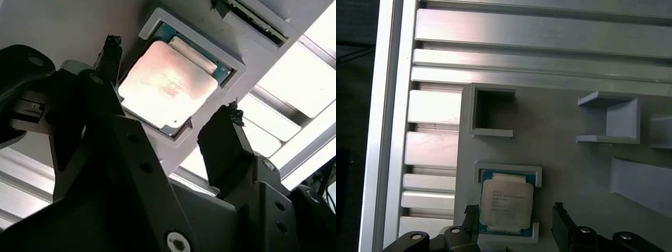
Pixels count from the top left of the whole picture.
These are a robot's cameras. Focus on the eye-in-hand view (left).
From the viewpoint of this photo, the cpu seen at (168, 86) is 17.2 cm away.
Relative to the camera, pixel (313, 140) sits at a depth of 22.6 cm.
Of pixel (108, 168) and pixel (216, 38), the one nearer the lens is pixel (108, 168).
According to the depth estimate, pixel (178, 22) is 15.6 cm from the camera.
